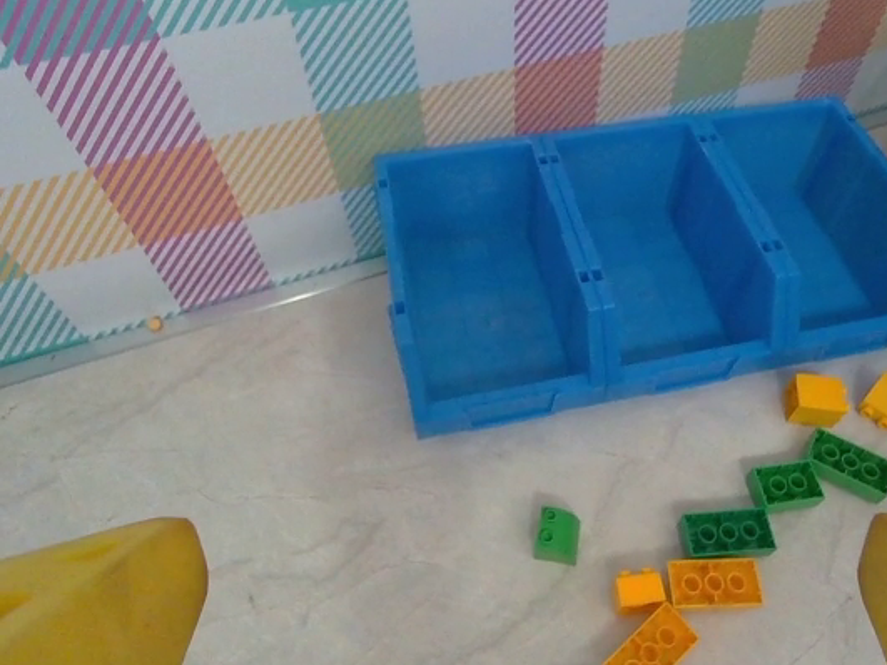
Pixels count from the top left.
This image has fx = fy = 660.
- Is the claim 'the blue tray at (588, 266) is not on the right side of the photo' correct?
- no
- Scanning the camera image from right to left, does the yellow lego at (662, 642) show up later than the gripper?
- no
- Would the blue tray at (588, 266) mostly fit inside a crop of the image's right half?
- yes
